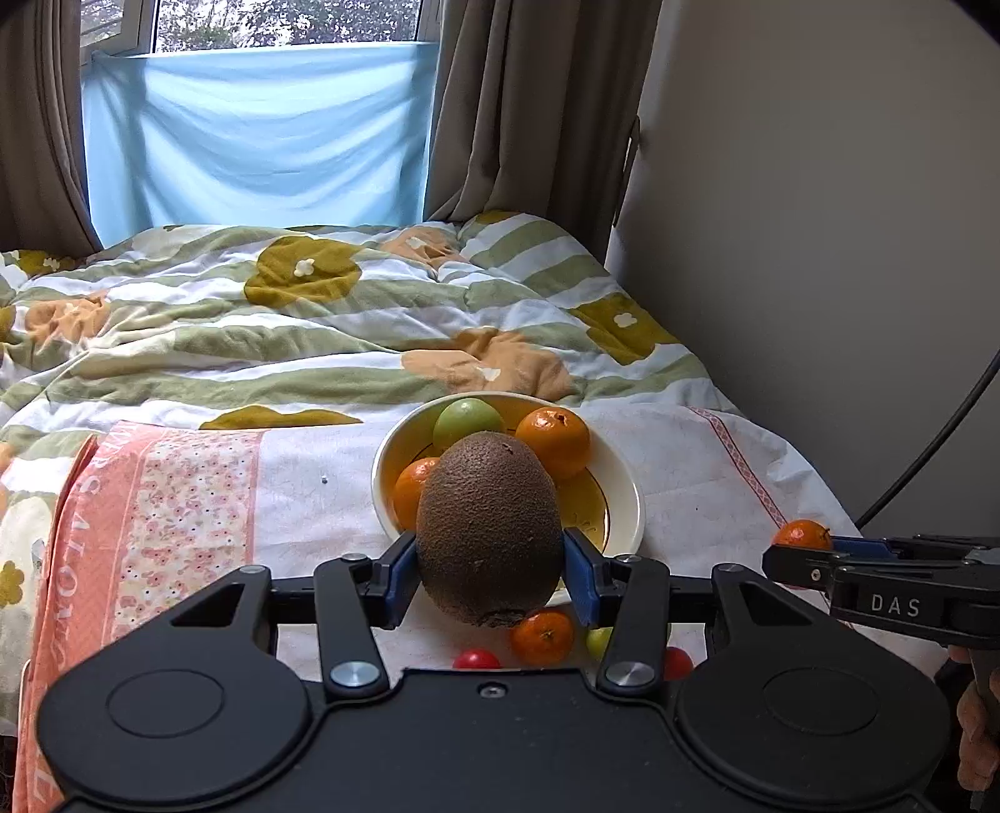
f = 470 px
If a ripple spread out evenly in all directions from the camera, which object would it pass first, the green apple seen at (467, 416) or the kiwi seen at (487, 518)? the kiwi
If the green apple seen at (467, 416) and the kiwi seen at (487, 518) were slid sideways until both sat on one line of sight from the camera, which would be hidden behind the other, the kiwi seen at (487, 518) or the green apple seen at (467, 416)? the green apple
